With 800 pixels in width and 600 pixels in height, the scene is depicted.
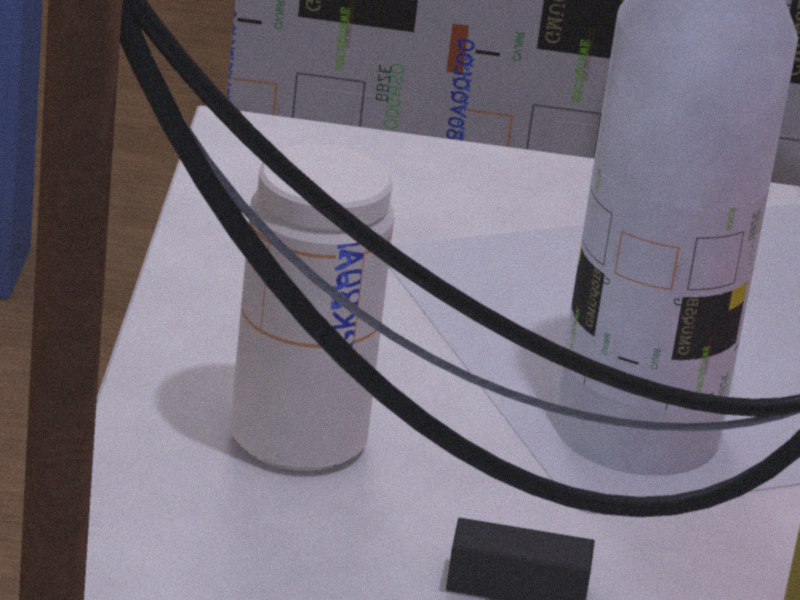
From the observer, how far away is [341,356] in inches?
41.14

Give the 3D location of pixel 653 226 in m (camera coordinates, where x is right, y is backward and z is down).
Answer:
(0.124, -1.374, -0.036)

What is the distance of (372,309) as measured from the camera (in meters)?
1.378

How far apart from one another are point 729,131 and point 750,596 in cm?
22.4

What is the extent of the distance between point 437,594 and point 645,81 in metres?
0.263

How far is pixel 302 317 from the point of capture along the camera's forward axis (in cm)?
103.1

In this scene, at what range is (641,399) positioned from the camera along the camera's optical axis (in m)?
1.421

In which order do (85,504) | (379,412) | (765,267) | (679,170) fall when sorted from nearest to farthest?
(85,504), (679,170), (379,412), (765,267)

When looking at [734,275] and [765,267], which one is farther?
[765,267]

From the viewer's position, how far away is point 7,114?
2.946m

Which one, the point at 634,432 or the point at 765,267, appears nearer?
the point at 634,432

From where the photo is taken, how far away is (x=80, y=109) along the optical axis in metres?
0.948

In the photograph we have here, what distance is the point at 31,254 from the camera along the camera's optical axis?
3.151 metres

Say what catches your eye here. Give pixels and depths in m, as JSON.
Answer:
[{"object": "jar", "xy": [275, 354], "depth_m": 1.377}]

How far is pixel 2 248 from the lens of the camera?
302.5 centimetres

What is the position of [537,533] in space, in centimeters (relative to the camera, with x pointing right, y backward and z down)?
(6.5, -134.0, 11.1)

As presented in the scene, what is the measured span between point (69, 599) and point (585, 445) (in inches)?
17.88

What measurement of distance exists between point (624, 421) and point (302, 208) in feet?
0.922
